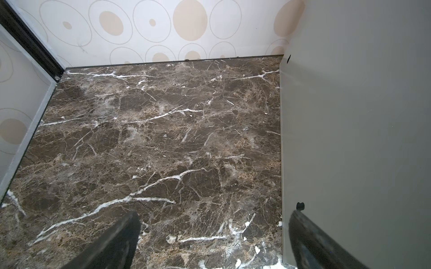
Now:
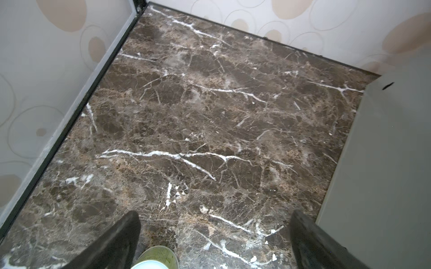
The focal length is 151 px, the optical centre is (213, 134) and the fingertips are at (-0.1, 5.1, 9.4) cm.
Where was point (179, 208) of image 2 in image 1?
[143, 252]
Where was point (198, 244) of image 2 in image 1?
out of view
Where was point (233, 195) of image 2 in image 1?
[197, 209]
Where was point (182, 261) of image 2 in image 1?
out of view
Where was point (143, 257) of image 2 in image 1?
out of view
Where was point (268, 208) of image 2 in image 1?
[236, 204]
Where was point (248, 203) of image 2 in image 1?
[215, 208]
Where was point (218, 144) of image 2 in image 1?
[168, 167]
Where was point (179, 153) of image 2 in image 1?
[129, 194]
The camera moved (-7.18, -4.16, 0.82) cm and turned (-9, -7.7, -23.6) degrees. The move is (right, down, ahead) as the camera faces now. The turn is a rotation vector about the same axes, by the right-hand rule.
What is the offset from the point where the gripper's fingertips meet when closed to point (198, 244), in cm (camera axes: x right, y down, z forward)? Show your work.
Match in image 1: out of view, so can't triangulate
Estimated depth ≈ 26.6 cm
Right of the camera ≈ -2.6 cm
Down from the camera ≈ 18.2 cm
From the fingertips = (right, down, depth) - fingertips = (-2.6, 18.2, 26.6) - (-0.1, 5.1, 9.4) = (-2.5, 13.1, 17.2) cm
Between the fingers? no
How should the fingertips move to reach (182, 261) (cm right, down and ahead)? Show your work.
Match in image 1: out of view, so can't triangulate
Estimated depth ≈ 25.6 cm
Right of the camera ≈ -5.2 cm
Down from the camera ≈ 20.2 cm
From the fingertips = (right, down, depth) - fingertips = (-5.2, 20.2, 25.6) - (-0.1, 5.1, 9.4) = (-5.1, 15.1, 16.2) cm
Between the fingers? no
